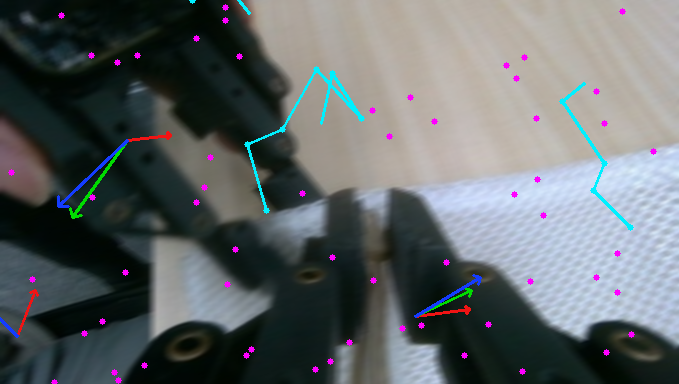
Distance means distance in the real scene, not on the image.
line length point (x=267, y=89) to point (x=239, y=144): 2.5 centimeters
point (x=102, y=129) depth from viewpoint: 10.0 centimeters
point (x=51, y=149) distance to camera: 9.3 centimeters
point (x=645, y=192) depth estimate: 14.9 centimeters
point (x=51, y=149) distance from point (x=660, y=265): 21.0 centimeters
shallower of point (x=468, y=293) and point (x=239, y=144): point (x=468, y=293)
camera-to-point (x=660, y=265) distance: 13.8 centimeters
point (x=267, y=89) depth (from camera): 13.6 centimeters
